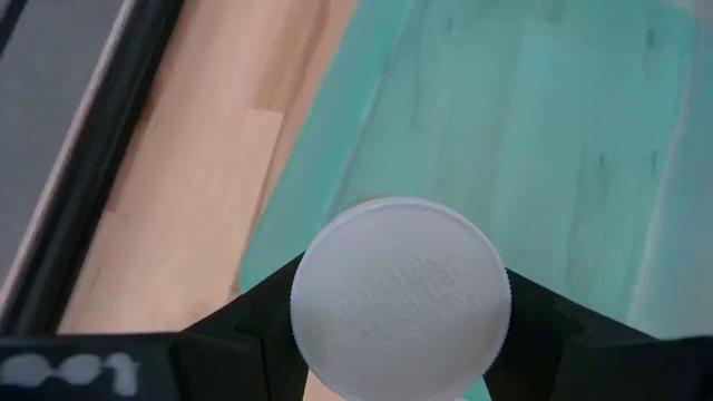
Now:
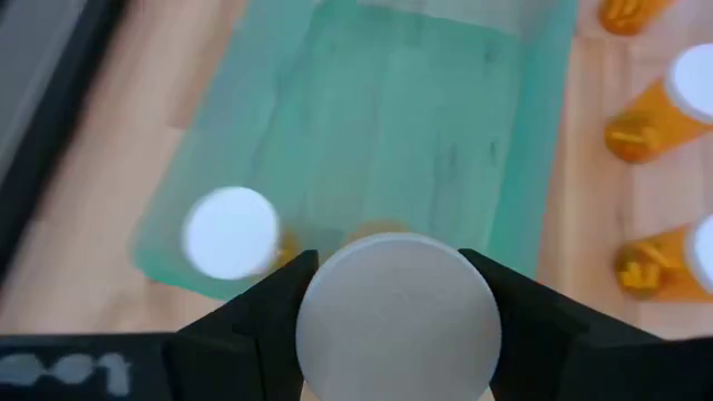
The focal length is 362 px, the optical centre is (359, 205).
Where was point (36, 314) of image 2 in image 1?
[109, 320]
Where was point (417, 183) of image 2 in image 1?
[555, 198]
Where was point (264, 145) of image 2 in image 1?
[367, 139]
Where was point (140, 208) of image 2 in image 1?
[221, 207]
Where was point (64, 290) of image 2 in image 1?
[137, 295]
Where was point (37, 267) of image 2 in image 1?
[108, 267]
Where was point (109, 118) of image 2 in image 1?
[184, 97]
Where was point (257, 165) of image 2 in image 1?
[359, 163]
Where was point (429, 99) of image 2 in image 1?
[571, 93]
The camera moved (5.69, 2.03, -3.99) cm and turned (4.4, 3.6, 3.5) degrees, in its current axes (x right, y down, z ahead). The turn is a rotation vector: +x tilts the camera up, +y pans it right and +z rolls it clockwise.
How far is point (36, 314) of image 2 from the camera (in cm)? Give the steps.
Same point in image 1: (109, 320)
Lens distortion: small
Corrected for the turn = (109, 320) rotated by (-4.4, -3.6, -3.5) degrees = (74, 375)
Parallax in y = 375 - 314 = 61 px
Pixels from centre = 375 - 205 = 170 px
Depth = (focal length * move down - pixels from centre * move ahead) / parallax = (362 * 2.03 - 170 * (-3.99)) / 61 = (734.86 - (-678.3)) / 61 = 1413.16 / 61 = 23.2 cm
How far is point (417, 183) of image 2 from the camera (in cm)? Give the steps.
Same point in image 1: (555, 198)
Lens distortion: small
Corrected for the turn = (555, 198) rotated by (-4.4, -3.6, -3.5) degrees = (527, 215)
Parallax in x = 527 - 417 = 110 px
Pixels from centre = 527 - 359 = 168 px
Depth = (focal length * move right - pixels from centre * move ahead) / parallax = (362 * 5.69 - 168 * (-3.99)) / 110 = (2059.78 - (-670.32)) / 110 = 2730.1 / 110 = 24.8 cm
